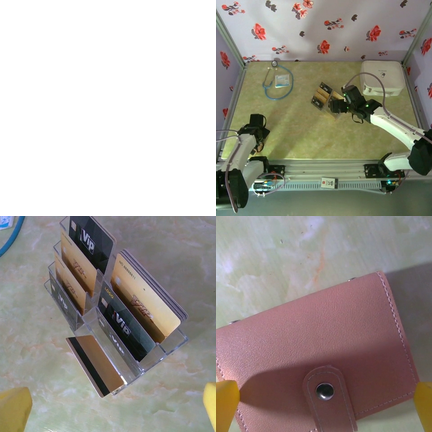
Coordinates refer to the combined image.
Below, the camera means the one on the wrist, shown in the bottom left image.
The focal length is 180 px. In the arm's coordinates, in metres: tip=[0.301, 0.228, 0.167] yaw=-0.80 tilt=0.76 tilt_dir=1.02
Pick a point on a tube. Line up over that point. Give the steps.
Tube: at (2, 252)
Going straight down, the gripper lands at: (142, 383)
Error right in the picture ~ -0.263 m
Error up in the picture ~ 0.256 m
Picture right, in the arm's axes = (cos(yaw), sin(yaw)) = (cos(-0.80), sin(-0.80)) = (0.697, -0.717)
Picture up, in the arm's axes = (-sin(yaw), cos(yaw)) = (0.717, 0.697)
Move = error right * picture right + error up * picture up = -0.263 * (0.697, -0.717) + 0.256 * (0.717, 0.697) = (0.000, 0.367) m
Target = tip + move = (0.301, 0.228) + (0.000, 0.367) = (0.301, 0.595) m
Distance to move = sqrt(0.000**2 + 0.367**2) = 0.367 m
Lined up before the move (within 0.02 m)? 0.367 >= 0.02, so no
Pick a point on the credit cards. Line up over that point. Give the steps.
Credit cards: at (143, 301)
Going straight down, the gripper lands at: (142, 383)
Error right in the picture ~ 0.016 m
Error up in the picture ~ 0.074 m
Picture right, in the arm's axes = (cos(yaw), sin(yaw)) = (cos(-0.80), sin(-0.80)) = (0.697, -0.717)
Picture up, in the arm's axes = (-sin(yaw), cos(yaw)) = (0.717, 0.697)
Move = error right * picture right + error up * picture up = 0.016 * (0.697, -0.717) + 0.074 * (0.717, 0.697) = (0.064, 0.040) m
Target = tip + move = (0.301, 0.228) + (0.064, 0.040) = (0.365, 0.268) m
Distance to move = sqrt(0.064**2 + 0.040**2) = 0.075 m
Lined up before the move (within 0.02 m)? 0.075 >= 0.02, so no
